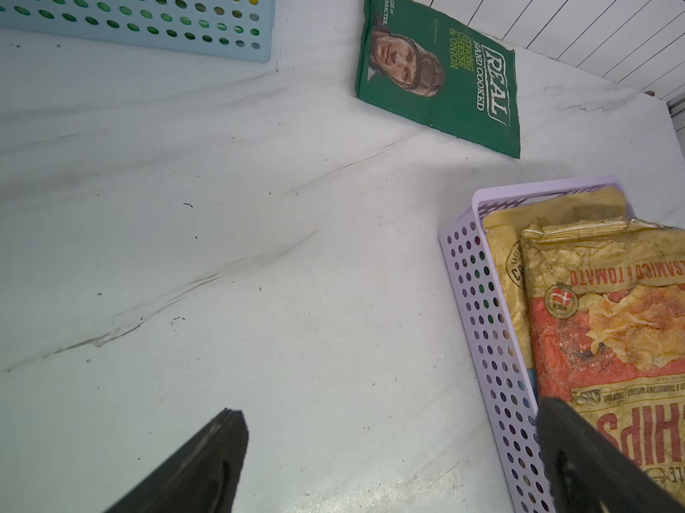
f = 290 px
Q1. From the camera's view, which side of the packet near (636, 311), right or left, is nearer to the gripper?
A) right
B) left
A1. B

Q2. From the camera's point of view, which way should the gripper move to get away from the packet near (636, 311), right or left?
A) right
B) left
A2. B

